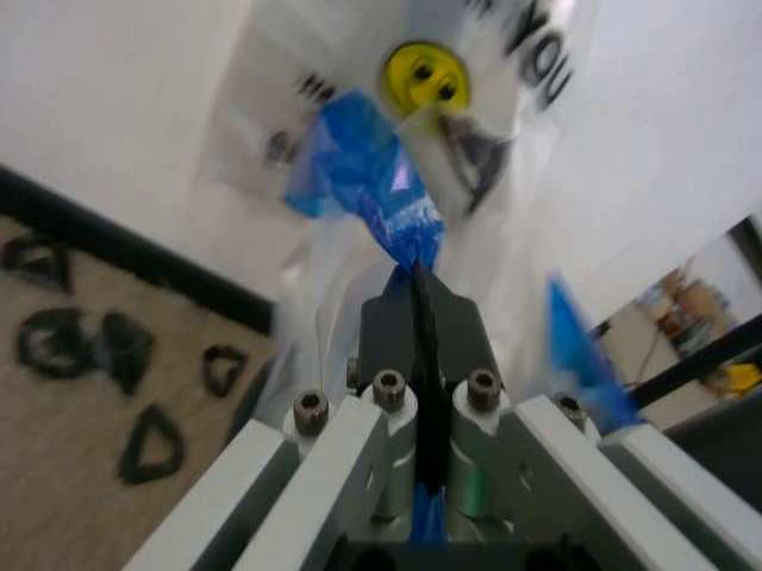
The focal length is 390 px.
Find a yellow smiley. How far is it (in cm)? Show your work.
Location: (424, 74)
Opposite edges: (385, 80), (466, 73)
Size in pixels = √((466 - 385)² + (80 - 73)²) = 81 px
Real size ≈ 8.2 cm
Distance = focal length × real size / size in pixels = 390 × 8.2 / 81 = 39.5 cm
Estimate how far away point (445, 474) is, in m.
0.099
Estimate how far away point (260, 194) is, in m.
0.420
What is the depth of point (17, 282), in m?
0.392
